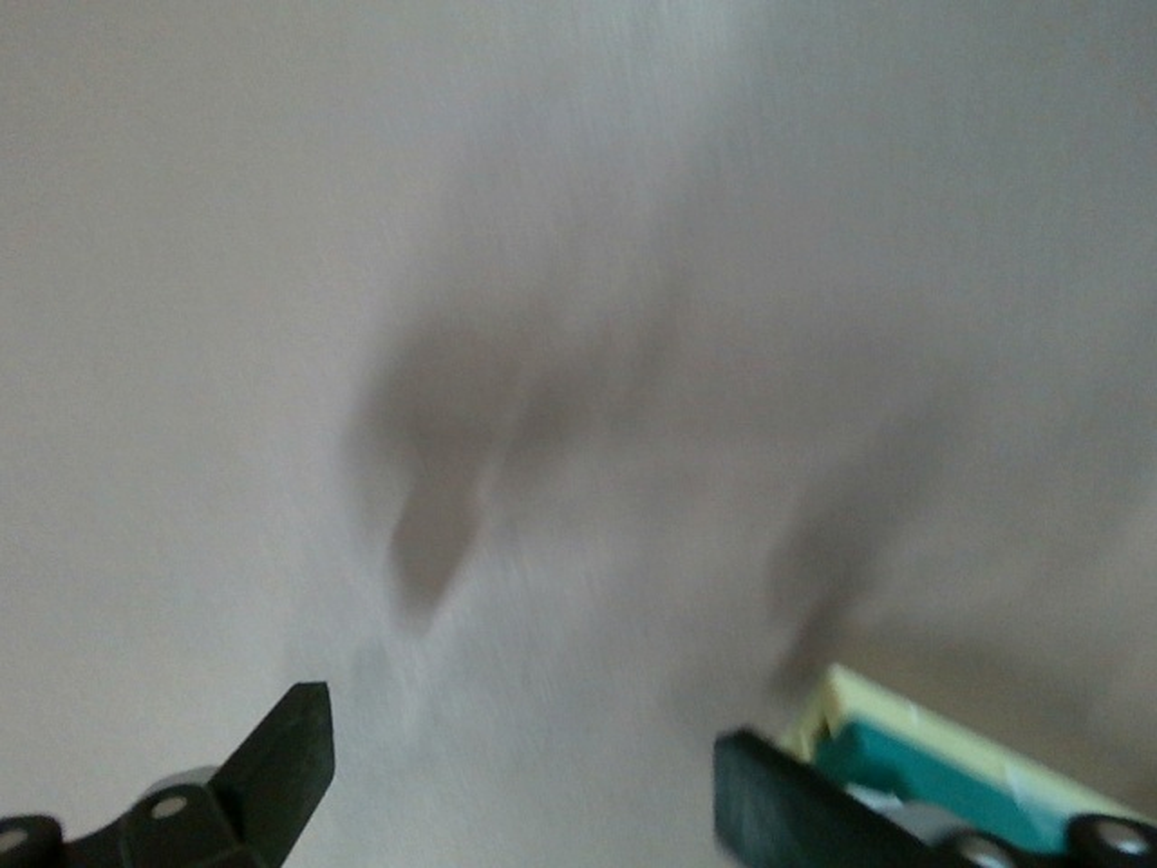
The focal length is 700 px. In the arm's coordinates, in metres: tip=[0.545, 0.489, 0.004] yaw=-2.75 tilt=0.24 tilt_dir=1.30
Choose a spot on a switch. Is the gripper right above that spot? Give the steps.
Switch: at (922, 760)
Going straight down, the gripper lands at: (539, 681)
Offset right in the image ≈ 0.081 m
Offset up in the image ≈ 0.002 m
Image right, in the arm's axes = (cos(yaw), sin(yaw)) = (cos(-2.75), sin(-2.75)) = (-0.924, -0.382)
Image up, in the arm's axes = (-sin(yaw), cos(yaw)) = (0.382, -0.924)
Move = offset right * image right + offset up * image up = 0.081 * (-0.924, -0.382) + 0.002 * (0.382, -0.924) = (-0.074, -0.033) m
Target = tip + move = (0.545, 0.489) + (-0.074, -0.033) = (0.471, 0.456) m
Length of the move = sqrt((-0.074)^2 + (-0.033)^2) = 0.081 m
Lined up (within 0.02 m)? 0.081 >= 0.02, so no
